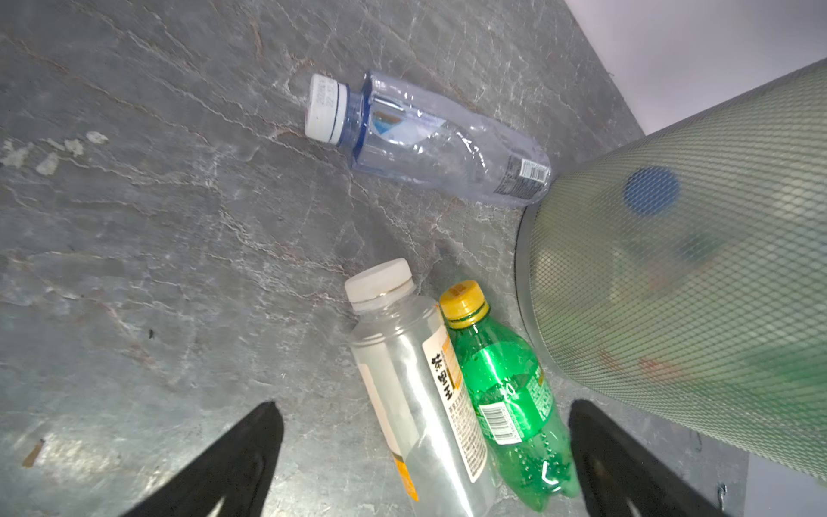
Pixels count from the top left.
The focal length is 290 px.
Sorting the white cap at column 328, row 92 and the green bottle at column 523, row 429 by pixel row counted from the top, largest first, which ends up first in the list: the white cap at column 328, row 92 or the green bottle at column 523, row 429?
the green bottle
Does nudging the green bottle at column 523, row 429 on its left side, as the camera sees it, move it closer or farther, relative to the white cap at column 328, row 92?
farther
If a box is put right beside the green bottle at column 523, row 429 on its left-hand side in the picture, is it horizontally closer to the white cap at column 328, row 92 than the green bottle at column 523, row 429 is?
yes
